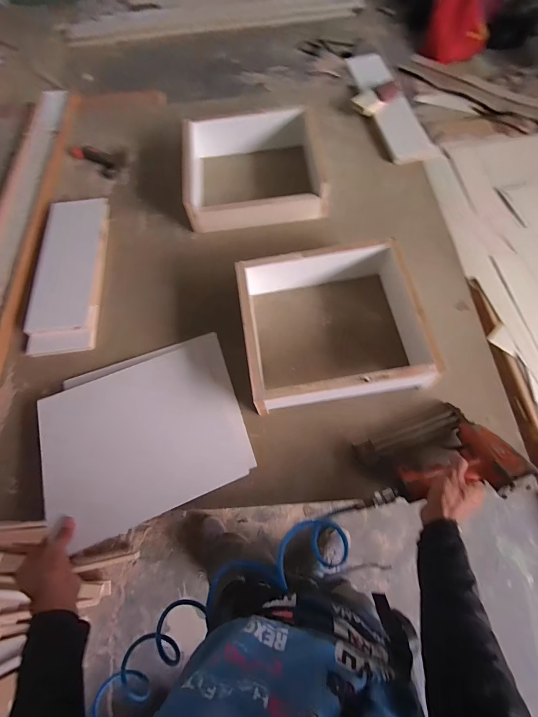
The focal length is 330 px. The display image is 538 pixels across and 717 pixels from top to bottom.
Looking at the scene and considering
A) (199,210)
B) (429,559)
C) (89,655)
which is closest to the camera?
(429,559)

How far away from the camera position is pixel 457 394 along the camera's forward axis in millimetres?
659

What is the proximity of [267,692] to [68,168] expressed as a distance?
4.031 ft

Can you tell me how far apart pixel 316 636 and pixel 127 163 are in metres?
1.150

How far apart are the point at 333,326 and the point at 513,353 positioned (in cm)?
114.3

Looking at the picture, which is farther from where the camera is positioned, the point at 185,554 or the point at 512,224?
the point at 512,224

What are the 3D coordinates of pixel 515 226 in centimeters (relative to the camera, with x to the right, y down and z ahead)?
(119.6, -64.0, 158.7)

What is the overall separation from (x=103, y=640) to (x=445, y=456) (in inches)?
51.82

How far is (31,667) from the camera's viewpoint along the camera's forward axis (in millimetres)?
398

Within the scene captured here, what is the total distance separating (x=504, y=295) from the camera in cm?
149.7

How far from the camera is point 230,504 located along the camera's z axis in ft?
1.907

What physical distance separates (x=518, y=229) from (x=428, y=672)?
185.5 cm

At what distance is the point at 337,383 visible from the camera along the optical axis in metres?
0.568

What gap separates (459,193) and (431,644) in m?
1.829

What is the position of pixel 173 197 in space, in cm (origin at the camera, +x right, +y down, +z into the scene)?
(-25.9, -43.4, 88.1)

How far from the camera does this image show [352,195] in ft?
2.932

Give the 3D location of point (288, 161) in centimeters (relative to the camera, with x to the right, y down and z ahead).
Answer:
(5.2, -53.4, 88.9)

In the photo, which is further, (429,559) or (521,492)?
(521,492)

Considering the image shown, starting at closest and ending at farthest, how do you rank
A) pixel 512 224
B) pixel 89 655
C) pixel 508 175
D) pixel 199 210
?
pixel 199 210 < pixel 89 655 < pixel 512 224 < pixel 508 175

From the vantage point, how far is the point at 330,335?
0.712m

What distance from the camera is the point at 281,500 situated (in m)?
0.590

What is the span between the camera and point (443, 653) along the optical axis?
1.263 ft
